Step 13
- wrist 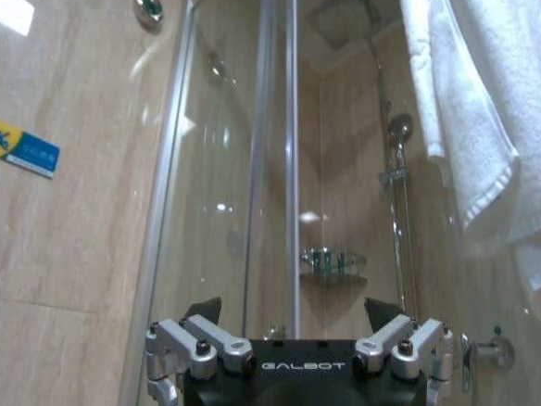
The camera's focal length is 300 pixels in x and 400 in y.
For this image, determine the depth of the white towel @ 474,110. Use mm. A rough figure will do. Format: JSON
{"answer_mm": 435}

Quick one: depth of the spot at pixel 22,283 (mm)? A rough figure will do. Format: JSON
{"answer_mm": 638}

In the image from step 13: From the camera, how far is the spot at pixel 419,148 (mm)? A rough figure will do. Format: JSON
{"answer_mm": 1275}

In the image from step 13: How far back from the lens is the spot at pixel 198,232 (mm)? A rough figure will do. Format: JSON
{"answer_mm": 740}

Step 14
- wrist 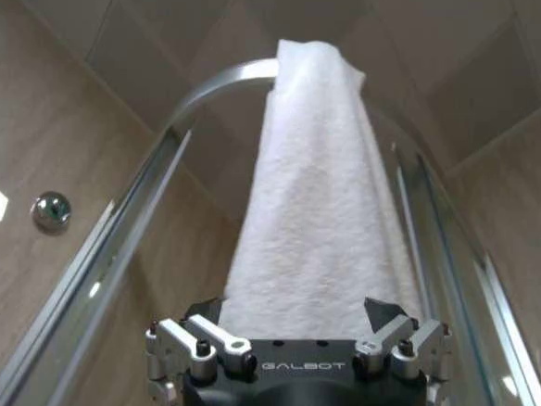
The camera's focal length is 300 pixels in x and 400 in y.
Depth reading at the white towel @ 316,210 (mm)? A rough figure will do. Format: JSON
{"answer_mm": 289}

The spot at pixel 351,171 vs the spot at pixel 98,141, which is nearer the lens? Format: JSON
{"answer": "spot at pixel 351,171"}

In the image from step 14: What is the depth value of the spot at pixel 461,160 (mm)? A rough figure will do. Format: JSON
{"answer_mm": 1138}

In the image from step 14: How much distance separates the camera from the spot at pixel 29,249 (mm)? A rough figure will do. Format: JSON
{"answer_mm": 855}

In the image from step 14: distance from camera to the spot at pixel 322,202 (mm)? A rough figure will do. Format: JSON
{"answer_mm": 300}

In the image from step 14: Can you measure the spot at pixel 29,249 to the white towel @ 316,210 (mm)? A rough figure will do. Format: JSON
{"answer_mm": 921}

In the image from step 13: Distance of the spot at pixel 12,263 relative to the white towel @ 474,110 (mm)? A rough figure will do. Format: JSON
{"answer_mm": 880}

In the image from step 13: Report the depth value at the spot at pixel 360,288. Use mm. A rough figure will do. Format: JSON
{"answer_mm": 1355}

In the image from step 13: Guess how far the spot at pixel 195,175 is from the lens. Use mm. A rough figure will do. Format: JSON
{"answer_mm": 836}

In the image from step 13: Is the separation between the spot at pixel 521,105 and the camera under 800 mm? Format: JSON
{"answer": true}

